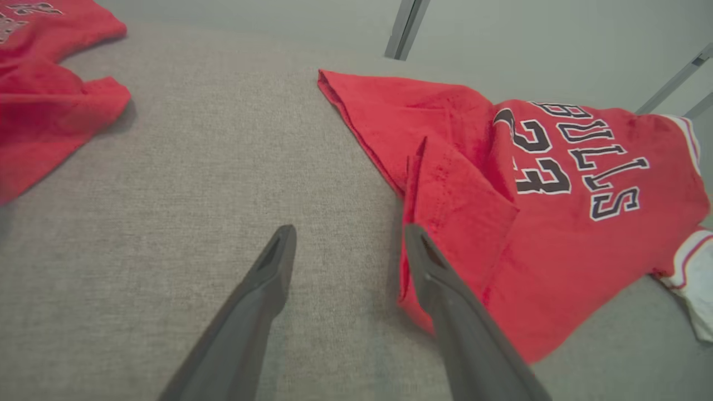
The depth of the spot at pixel (165, 135) is 17.1 centimetres.
The depth of the spot at pixel (657, 171) is 23.9 centimetres.
The spot at pixel (448, 43) is more remote from the camera than the spot at pixel (181, 346) by 55.0 centimetres.
The depth at the spot at pixel (188, 82) is 21.3 centimetres.
